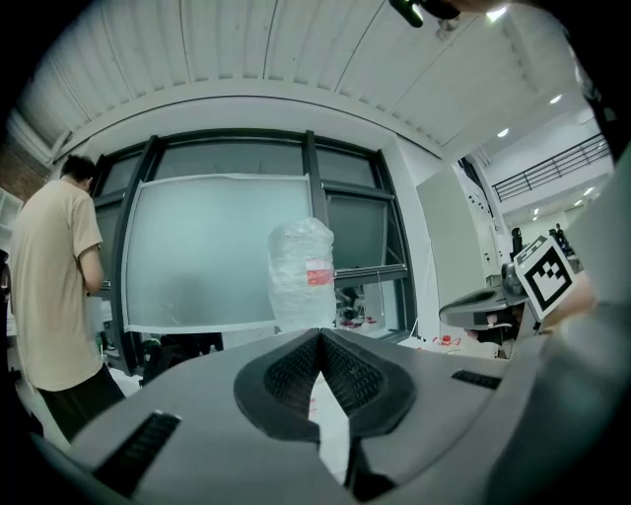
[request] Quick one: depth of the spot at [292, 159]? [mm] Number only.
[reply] 1345
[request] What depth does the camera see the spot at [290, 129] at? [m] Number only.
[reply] 1.275
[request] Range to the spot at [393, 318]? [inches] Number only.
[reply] 58.3
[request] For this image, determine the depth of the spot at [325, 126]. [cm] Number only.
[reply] 127.6
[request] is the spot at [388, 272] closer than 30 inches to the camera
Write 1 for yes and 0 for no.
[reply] 0
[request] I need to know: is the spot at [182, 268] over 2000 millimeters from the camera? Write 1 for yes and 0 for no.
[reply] 0
